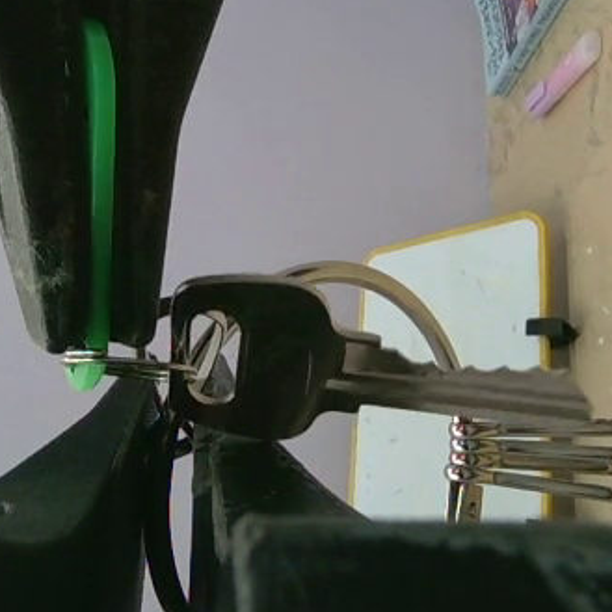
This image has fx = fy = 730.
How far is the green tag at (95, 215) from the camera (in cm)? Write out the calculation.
Physical size ≈ 4.5 cm
Edges: (87, 390), (104, 31)
Size in the image = sqrt((104 - 87)^2 + (390 - 31)^2) = 359 px
Depth = focal length * physical size / size in the image = 730 * 4.5 / 359 = 9.2 cm
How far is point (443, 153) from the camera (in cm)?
82.7
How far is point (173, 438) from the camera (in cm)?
10.9
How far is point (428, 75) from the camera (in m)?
0.86
